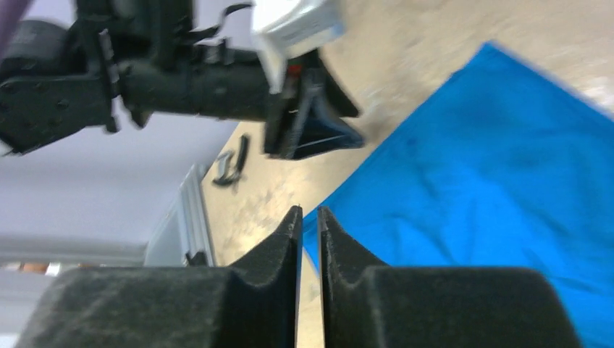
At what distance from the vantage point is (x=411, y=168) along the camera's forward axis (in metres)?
0.288

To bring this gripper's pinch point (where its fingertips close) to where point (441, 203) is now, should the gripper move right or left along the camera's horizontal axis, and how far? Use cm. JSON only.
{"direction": "right", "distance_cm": 10.8}

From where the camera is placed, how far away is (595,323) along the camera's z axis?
0.178 m

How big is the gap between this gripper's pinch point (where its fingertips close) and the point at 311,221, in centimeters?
22.1

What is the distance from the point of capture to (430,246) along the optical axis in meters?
0.259

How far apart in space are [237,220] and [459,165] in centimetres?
34.5

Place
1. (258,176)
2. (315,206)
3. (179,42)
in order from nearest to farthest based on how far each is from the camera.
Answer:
(179,42), (315,206), (258,176)

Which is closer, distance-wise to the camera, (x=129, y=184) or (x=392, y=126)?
(x=392, y=126)

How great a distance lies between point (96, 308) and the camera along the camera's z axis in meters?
0.031

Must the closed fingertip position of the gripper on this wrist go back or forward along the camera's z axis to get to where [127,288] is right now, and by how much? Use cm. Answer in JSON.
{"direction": "back", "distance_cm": 11.7}

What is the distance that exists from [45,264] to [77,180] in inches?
8.69

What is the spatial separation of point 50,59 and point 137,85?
0.048m

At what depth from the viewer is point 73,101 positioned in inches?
7.70

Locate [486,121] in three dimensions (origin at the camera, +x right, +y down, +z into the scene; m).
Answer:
(0.137, -0.046, 0.247)

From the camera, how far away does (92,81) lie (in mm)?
192

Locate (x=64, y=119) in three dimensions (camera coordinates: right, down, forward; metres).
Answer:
(-0.161, -0.039, 0.202)

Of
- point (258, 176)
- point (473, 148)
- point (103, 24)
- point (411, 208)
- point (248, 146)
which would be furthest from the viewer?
point (248, 146)

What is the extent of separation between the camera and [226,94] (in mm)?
232

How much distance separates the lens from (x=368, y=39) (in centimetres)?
36.4

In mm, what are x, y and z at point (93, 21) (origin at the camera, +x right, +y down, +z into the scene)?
(-130, -94, 185)

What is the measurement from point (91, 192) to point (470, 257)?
2.201ft

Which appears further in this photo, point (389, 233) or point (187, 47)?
point (389, 233)

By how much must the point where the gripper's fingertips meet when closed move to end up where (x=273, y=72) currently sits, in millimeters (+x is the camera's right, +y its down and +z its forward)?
(-23, -83, 49)

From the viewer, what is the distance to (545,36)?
0.229 metres

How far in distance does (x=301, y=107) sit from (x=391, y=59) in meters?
0.163

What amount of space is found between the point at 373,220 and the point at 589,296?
0.536 feet

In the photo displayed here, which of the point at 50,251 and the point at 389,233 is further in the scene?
the point at 50,251
